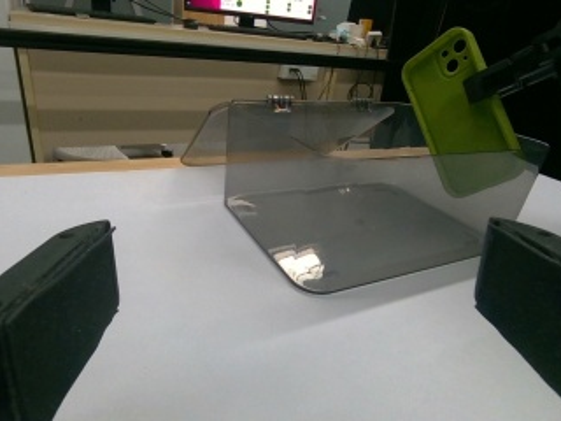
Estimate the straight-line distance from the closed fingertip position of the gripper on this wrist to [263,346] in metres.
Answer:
0.122

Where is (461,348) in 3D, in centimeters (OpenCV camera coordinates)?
(10.9, 8.3, 23.5)

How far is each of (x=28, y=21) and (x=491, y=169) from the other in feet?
4.282

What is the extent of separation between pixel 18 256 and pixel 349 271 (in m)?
0.231

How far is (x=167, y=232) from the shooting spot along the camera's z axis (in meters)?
0.310

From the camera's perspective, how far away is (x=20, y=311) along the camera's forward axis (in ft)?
0.180

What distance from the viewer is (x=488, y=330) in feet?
0.830

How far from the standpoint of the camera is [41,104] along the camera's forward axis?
1207mm

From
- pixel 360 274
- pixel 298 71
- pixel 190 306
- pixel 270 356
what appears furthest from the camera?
pixel 298 71

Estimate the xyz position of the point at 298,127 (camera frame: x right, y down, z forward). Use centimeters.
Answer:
(1.8, -8.6, 39.6)

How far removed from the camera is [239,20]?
5.834ft

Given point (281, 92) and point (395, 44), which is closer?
point (395, 44)

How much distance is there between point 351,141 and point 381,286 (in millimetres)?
206

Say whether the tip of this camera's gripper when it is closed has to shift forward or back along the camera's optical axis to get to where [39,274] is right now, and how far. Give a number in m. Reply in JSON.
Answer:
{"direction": "back", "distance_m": 0.051}

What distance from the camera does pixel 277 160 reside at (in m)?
0.262

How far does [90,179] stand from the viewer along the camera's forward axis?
0.383m

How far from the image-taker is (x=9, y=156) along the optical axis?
1203 millimetres

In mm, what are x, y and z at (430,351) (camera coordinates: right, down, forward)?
(88, 83, 228)

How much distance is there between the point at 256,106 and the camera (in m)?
0.360

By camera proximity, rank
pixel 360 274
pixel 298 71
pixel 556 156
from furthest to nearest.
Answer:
pixel 298 71 → pixel 556 156 → pixel 360 274

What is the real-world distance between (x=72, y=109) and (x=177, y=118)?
36.9 centimetres

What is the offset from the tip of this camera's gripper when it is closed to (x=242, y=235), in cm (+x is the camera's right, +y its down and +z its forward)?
(-3.5, 1.4, 20.8)

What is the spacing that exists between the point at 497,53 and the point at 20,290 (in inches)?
57.22

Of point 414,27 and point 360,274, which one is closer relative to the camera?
point 360,274

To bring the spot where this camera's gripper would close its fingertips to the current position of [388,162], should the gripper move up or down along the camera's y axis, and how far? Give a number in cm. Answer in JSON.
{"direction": "up", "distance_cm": 3.6}

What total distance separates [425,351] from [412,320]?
0.027 metres

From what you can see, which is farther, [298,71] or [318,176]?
[298,71]
